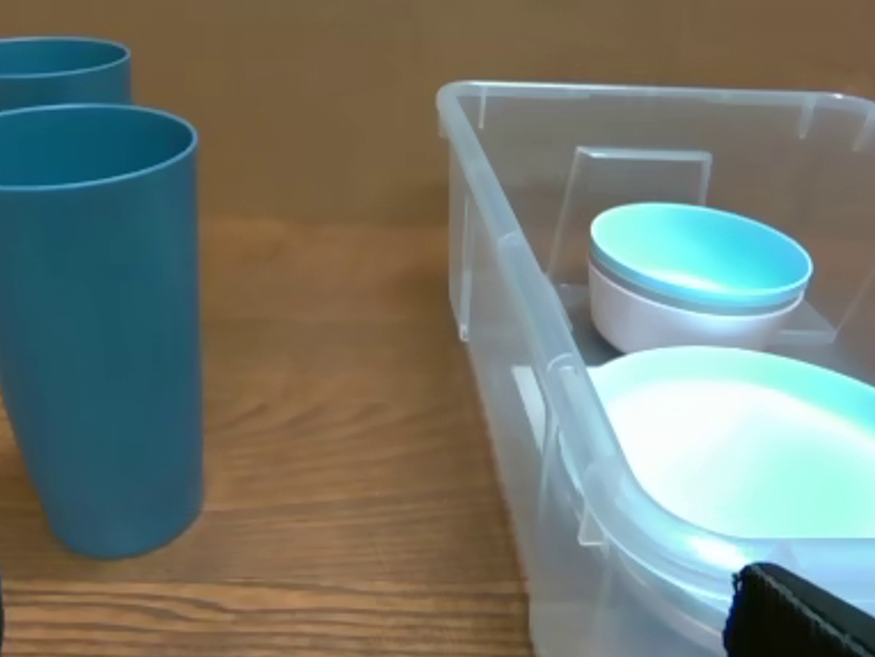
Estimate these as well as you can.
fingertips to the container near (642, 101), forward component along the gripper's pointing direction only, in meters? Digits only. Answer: 0.375
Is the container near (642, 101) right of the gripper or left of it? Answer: right
